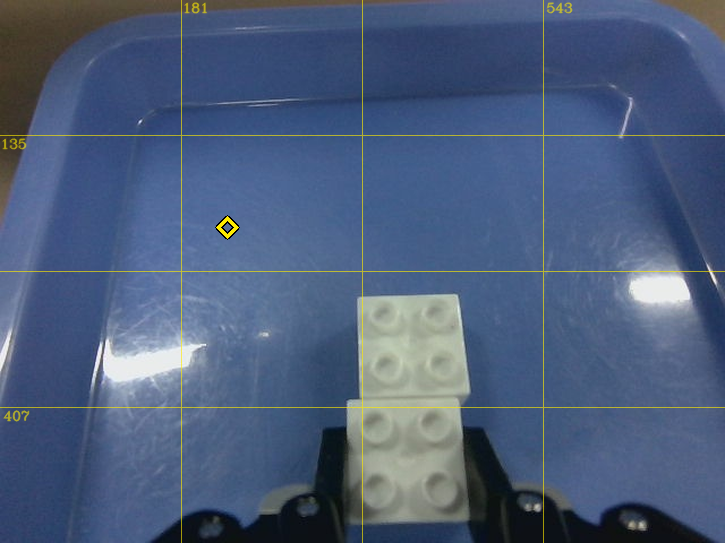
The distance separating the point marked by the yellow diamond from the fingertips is 4.3 in.
